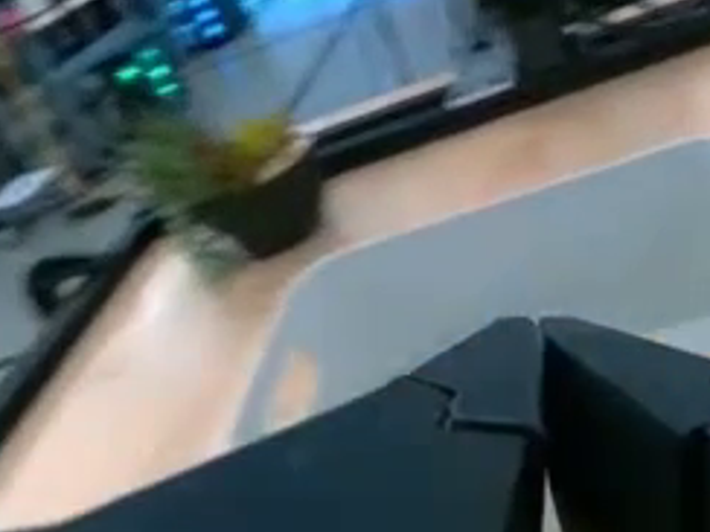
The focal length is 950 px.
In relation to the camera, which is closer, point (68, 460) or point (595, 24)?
point (68, 460)

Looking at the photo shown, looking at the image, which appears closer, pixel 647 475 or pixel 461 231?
pixel 647 475

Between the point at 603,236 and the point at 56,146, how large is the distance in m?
4.61

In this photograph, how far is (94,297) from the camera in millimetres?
733

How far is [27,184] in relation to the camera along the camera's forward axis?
15.148ft

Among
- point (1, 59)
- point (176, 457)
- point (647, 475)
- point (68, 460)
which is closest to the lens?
point (647, 475)

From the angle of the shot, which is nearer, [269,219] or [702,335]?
[702,335]

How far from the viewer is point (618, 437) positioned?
73 millimetres

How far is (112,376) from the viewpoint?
2.014ft

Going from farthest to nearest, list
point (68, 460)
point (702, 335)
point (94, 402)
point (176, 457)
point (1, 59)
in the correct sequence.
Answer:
point (1, 59), point (94, 402), point (68, 460), point (176, 457), point (702, 335)

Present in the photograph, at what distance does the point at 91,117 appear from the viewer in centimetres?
473.4

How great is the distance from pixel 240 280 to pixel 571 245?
1.055ft

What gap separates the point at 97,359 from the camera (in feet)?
2.14

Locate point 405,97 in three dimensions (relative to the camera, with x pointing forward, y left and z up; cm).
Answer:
(80.8, -4.5, 14.7)

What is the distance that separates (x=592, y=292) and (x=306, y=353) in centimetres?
12.3

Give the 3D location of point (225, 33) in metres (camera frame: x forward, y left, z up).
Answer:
(4.778, 0.648, 1.186)

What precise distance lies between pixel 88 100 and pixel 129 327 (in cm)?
428.3

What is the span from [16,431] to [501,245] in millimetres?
360

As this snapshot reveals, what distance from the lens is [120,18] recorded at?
185.09 inches

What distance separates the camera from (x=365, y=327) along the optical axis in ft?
1.36

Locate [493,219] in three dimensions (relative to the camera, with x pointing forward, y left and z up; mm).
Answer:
(390, -58, 20)

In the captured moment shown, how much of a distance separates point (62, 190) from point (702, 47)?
4.22m

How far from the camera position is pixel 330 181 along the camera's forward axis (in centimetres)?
75.6
